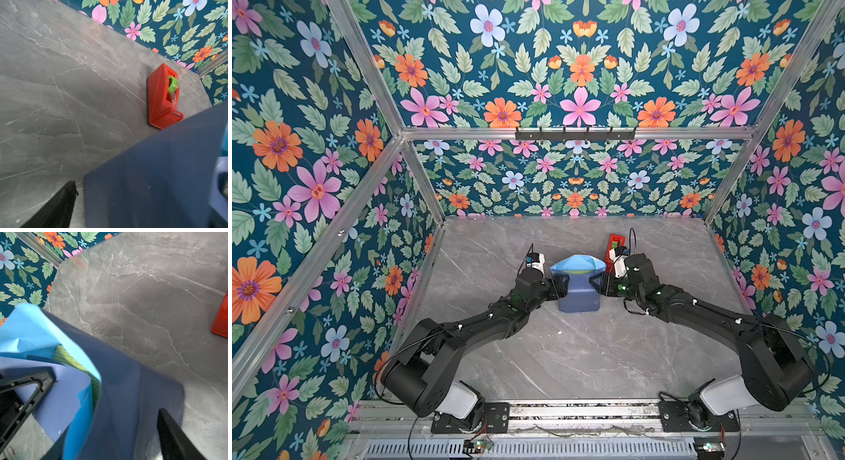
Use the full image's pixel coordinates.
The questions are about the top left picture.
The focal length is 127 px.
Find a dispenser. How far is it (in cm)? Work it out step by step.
Pixel: (162, 99)
Edge pixels: (147, 98), (179, 94)
Span in the image = √((179 - 147)² + (98 - 94)²) = 32 px
Physical span ≈ 8.0 cm
Depth = focal length · physical span / span in the image = 127 · 8.0 / 32 = 31.8 cm
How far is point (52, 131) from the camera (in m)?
0.191
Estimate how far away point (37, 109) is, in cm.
19.0
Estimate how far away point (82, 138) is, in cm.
21.1
